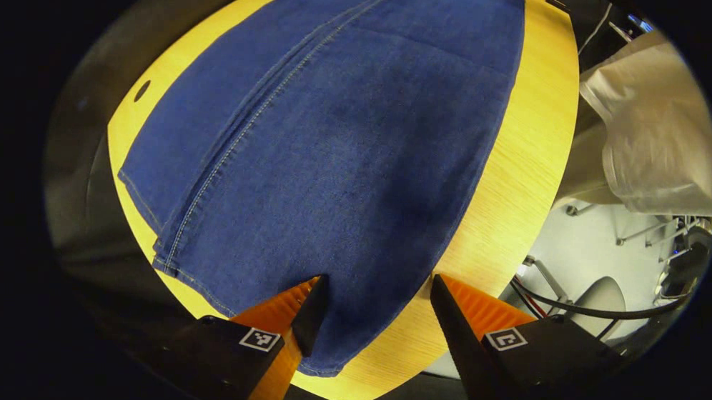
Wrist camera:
(1) How far would I have to move to get from the yellow wooden table near (532, 143) to the spot at pixel (236, 251) in a straight line? Give it in cm.
Solution: ~23.5 cm.
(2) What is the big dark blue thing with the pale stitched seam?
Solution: It is a piece of denim clothing that looks like a pair of jeans.
(3) Less than 5.3 cm from the camera: is that where the yellow wooden table near (532, 143) is? Return a boolean.
Solution: False
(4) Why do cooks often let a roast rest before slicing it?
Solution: Resting helps the meat hold on to its juices when it is cut.
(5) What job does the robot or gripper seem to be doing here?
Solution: Handling or folding denim clothing
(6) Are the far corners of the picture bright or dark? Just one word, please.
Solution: Dark
